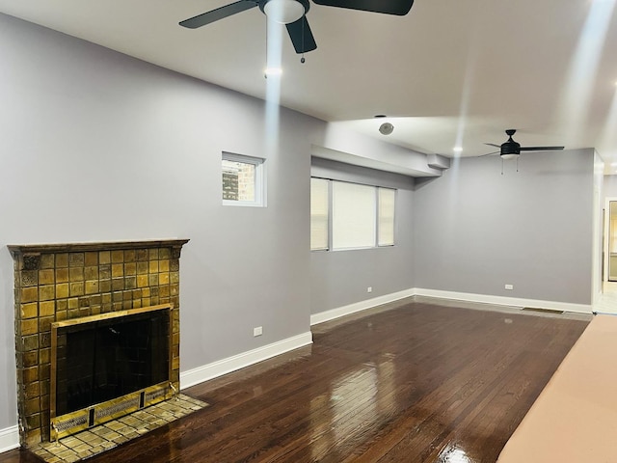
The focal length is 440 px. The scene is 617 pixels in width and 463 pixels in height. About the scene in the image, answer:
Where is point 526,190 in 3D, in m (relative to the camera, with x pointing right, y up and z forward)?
(3.82, 0.72, 7.62)

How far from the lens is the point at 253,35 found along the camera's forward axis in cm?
295

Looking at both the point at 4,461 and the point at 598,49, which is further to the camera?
the point at 598,49

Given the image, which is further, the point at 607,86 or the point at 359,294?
the point at 359,294

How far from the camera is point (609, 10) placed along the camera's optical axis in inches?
98.5

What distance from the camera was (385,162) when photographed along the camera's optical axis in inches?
265

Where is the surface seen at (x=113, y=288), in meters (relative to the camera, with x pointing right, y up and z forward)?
(-1.45, -0.43, 3.24)

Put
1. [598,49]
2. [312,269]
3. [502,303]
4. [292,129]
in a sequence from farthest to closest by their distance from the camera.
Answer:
1. [502,303]
2. [312,269]
3. [292,129]
4. [598,49]

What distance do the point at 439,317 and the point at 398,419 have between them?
374 centimetres

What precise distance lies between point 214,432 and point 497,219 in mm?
6618

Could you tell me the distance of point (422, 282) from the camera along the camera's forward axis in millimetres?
8805

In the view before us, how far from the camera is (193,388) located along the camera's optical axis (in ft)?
12.4

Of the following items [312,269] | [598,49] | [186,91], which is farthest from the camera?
[312,269]

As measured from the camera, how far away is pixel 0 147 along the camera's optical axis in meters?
2.71

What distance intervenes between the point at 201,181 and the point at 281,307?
1.69 metres

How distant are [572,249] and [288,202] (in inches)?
205

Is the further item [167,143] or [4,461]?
[167,143]

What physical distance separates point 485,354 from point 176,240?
3.50 metres

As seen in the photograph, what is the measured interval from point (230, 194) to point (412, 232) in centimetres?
535

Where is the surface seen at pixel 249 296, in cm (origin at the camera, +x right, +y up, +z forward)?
(-60, -66, 440)

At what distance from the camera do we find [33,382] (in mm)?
2791

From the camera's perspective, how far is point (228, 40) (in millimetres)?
3055

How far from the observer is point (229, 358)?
13.7 ft
